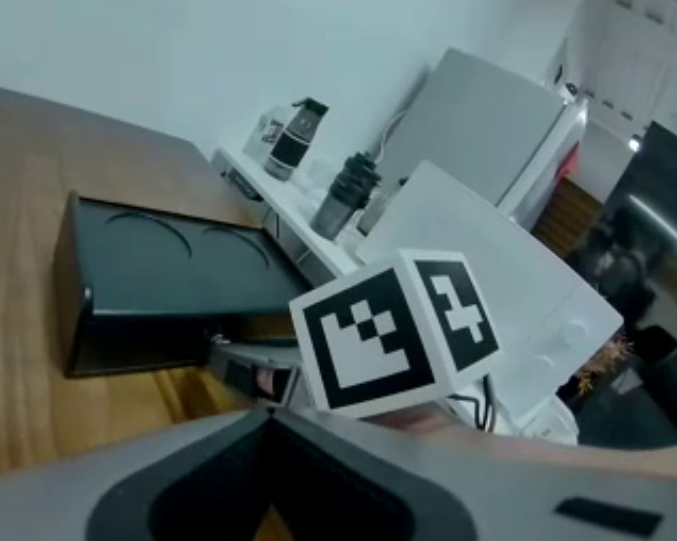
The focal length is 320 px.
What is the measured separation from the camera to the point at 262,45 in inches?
28.64

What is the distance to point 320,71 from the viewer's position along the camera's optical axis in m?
0.896

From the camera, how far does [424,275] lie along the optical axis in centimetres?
14.8

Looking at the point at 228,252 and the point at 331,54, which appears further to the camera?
the point at 331,54

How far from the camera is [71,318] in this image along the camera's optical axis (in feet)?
0.554

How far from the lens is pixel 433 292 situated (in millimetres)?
146

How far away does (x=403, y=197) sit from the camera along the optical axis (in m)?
0.631

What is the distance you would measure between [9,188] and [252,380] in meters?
0.368

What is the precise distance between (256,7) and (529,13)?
5.175 ft

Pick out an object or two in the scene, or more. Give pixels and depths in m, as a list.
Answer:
- box [162,277]: 0.227 m

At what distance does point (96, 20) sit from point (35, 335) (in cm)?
68.1

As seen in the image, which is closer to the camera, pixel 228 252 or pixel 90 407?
pixel 90 407

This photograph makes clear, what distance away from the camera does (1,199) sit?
0.231 m

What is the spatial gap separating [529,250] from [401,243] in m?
0.228

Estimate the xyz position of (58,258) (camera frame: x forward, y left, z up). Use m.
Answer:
(0.215, 0.241, 0.007)

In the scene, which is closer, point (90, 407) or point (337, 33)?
point (90, 407)

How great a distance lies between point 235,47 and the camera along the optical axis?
684 millimetres

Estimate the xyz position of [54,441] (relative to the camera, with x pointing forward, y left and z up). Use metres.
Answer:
(0.141, 0.171, -0.114)
